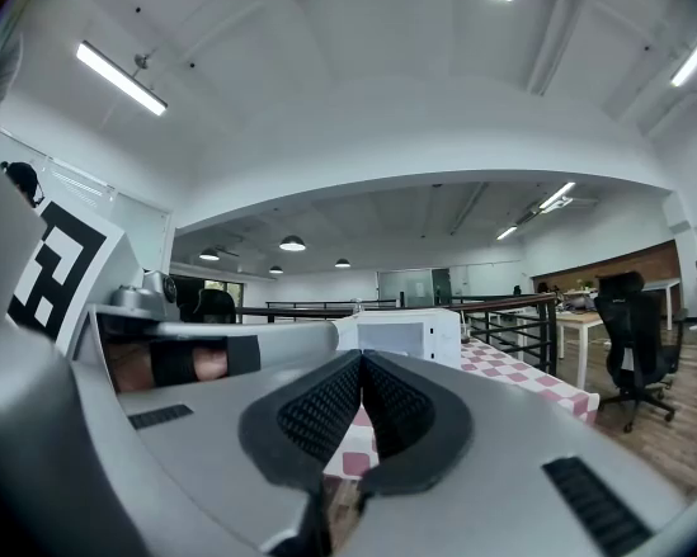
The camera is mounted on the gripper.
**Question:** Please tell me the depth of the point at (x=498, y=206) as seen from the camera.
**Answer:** The camera is 12 ft from the point at (x=498, y=206).

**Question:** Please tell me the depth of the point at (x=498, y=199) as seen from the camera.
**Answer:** The camera is 12 ft from the point at (x=498, y=199).

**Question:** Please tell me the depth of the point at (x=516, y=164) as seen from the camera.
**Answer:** The camera is 4 ft from the point at (x=516, y=164).

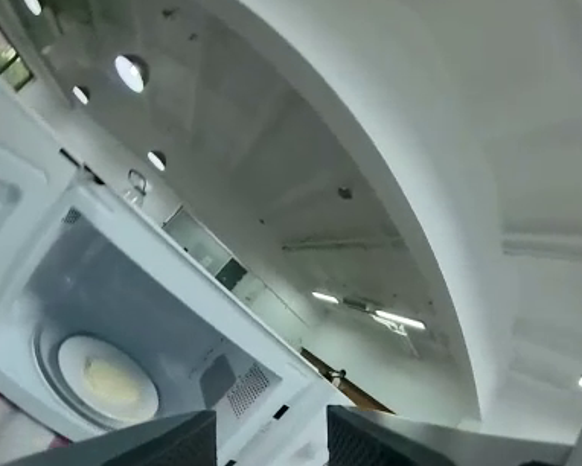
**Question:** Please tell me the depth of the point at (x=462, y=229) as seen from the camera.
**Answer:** The camera is 6 ft from the point at (x=462, y=229).

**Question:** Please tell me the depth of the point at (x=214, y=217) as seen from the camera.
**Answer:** The camera is 17 ft from the point at (x=214, y=217).

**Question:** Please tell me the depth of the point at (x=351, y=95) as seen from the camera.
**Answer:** The camera is 4 ft from the point at (x=351, y=95).

